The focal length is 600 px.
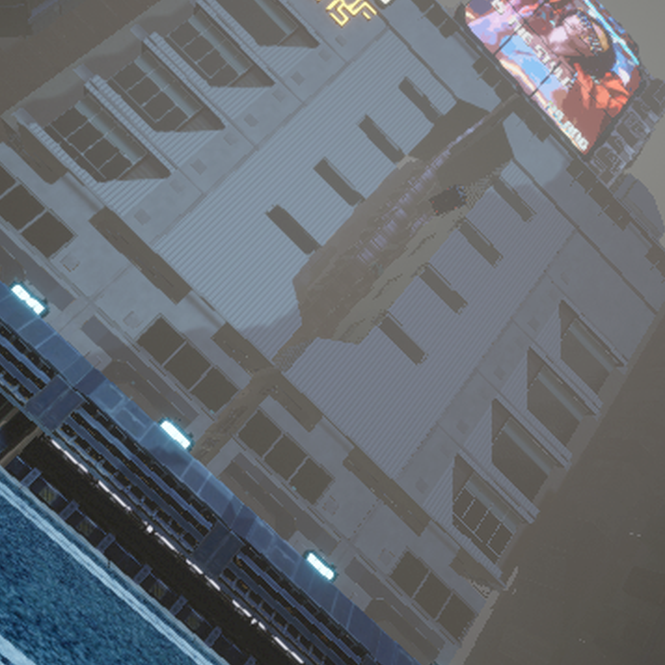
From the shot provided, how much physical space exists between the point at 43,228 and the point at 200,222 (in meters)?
10.8

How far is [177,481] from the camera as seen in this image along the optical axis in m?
16.8

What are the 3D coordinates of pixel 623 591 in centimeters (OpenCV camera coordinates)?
(2330, 2068, 5028)

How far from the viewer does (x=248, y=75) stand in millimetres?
47715

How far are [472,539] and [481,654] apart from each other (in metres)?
14.3

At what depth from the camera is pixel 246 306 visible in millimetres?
44665

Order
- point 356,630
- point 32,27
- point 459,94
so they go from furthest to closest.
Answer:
point 459,94 → point 32,27 → point 356,630

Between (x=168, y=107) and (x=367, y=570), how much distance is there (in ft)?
126

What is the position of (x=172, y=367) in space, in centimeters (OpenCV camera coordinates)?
(-1146, 242, 4222)

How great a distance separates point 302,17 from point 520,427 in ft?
131

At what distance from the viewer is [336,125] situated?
49533 mm

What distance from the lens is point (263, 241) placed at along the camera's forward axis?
45.8 meters

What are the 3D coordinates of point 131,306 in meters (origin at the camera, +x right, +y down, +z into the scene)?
(-14.25, -1.93, 41.48)

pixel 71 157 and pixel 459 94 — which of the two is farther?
pixel 459 94

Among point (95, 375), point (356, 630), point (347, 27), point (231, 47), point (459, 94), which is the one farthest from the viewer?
point (459, 94)

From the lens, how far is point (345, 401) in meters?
46.5

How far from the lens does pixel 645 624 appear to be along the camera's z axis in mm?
42390

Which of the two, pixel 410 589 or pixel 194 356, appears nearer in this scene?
pixel 194 356

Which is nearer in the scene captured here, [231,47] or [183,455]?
[183,455]

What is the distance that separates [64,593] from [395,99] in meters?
53.4

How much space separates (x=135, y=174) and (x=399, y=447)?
2917 cm

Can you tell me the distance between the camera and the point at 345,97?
50.2m

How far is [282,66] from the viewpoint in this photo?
48.4 metres
